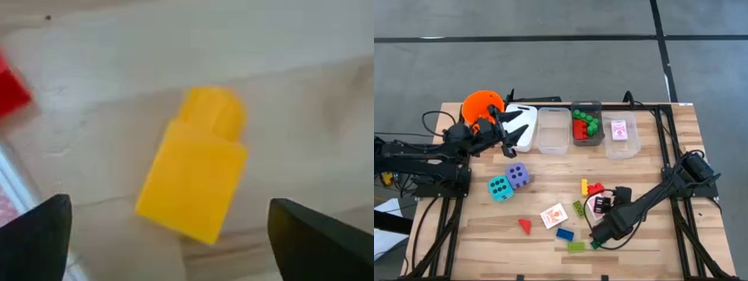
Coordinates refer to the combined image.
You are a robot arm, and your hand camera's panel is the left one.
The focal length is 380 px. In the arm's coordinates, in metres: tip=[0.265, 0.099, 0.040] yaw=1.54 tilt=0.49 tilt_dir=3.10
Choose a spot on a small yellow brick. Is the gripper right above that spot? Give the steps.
Small yellow brick: pixel (194, 176)
Spot straight below the gripper: (164, 208)
Offset right in the picture ≈ 0.011 m
Offset up in the picture ≈ 0.010 m
Picture right, in the arm's axes = (cos(yaw), sin(yaw)) = (cos(1.54), sin(1.54)) = (0.031, 1.000)
Picture up, in the arm's axes = (-sin(yaw), cos(yaw)) = (-1.000, 0.031)
Move = offset right × picture right + offset up × picture up = 0.011 × (0.031, 1.000) + 0.010 × (-1.000, 0.031) = (-0.010, 0.011) m
Goal = tip + move = (0.265, 0.099) + (-0.010, 0.011) = (0.255, 0.110) m
Distance to move = √((-0.010)² + 0.011²) = 0.015 m
Lined up (within 0.02 m)? 0.015 < 0.02, so yes
